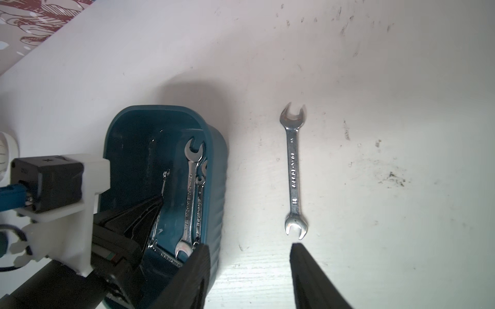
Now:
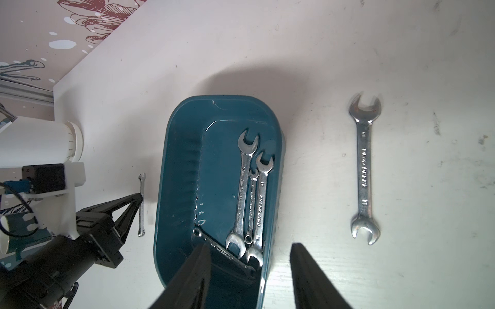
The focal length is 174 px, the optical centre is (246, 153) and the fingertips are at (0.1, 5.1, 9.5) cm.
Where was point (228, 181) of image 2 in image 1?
[176, 189]
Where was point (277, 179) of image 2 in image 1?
[210, 183]
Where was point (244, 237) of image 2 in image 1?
[192, 244]
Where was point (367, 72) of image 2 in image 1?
[293, 85]
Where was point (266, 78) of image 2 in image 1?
[209, 89]
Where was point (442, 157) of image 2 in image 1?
[351, 158]
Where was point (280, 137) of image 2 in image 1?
[212, 144]
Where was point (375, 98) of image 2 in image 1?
[300, 108]
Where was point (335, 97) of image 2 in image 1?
[269, 107]
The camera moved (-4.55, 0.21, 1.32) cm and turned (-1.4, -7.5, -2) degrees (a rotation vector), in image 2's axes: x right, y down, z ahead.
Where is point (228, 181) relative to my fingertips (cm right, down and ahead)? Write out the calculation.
Match in image 1: (176, 189)
Lens distortion: small
With the camera's turn undone = (176, 189) rotated by (1.4, 7.5, 2) degrees = (200, 181)
Shift in x = 200 - 228 = -28 px
Pixels from centre = 200 - 246 = -46 px
Depth = (focal length * move right - pixels from centre * move ahead) / shift = (174 * (-4.55) - (-46) * 1.32) / (-28) = (-791.7 - (-60.72)) / (-28) = -730.98 / (-28) = 26.1 cm
Right of the camera ~ -2.8 cm
Down from the camera ~ 3.9 cm
Offset = (right, down, depth) - fingertips = (-2.8, 3.9, 26.1) - (0.1, 5.1, 9.5) = (-2.9, -1.2, 16.6) cm
Between the fingers? no
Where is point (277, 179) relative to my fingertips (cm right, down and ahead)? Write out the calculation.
Match in image 1: (210, 183)
Lens distortion: small
With the camera's turn undone = (210, 183) rotated by (1.4, 7.5, 2) degrees = (232, 177)
Shift in x = 232 - 277 = -45 px
Pixels from centre = 232 - 246 = -14 px
Depth = (focal length * move right - pixels from centre * move ahead) / shift = (174 * (-4.55) - (-14) * 1.32) / (-45) = (-791.7 - (-18.48)) / (-45) = -773.22 / (-45) = 17.2 cm
Right of the camera ~ 3.0 cm
Down from the camera ~ 2.4 cm
Offset = (right, down, depth) - fingertips = (3.0, 2.4, 17.2) - (0.1, 5.1, 9.5) = (2.9, -2.7, 7.7) cm
Between the fingers? no
